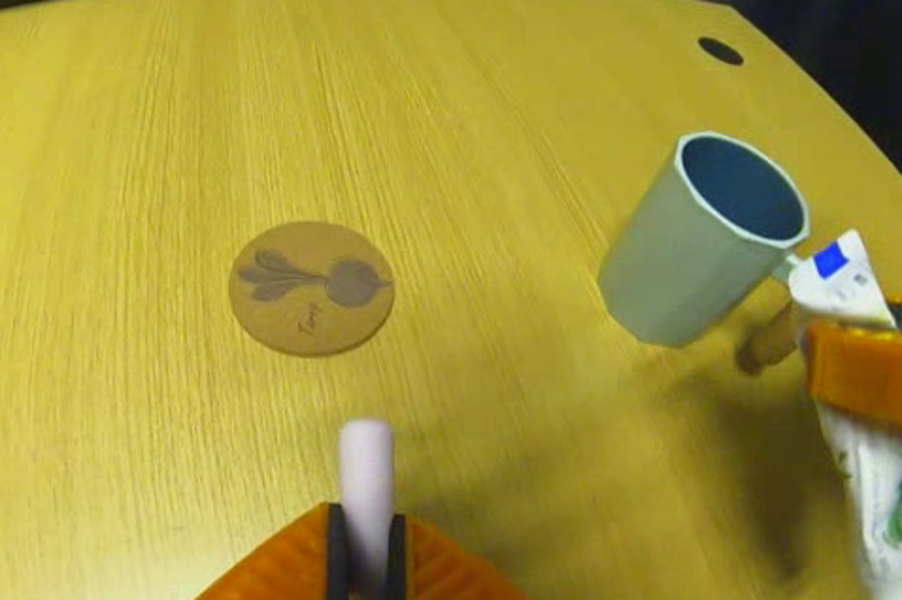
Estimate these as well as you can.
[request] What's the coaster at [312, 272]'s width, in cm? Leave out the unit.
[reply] 6.8
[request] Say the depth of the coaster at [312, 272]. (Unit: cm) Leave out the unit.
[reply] 25.0
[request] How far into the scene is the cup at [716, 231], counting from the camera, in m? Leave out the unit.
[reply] 0.190
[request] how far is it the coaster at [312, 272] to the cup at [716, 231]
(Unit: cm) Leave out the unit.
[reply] 16.0
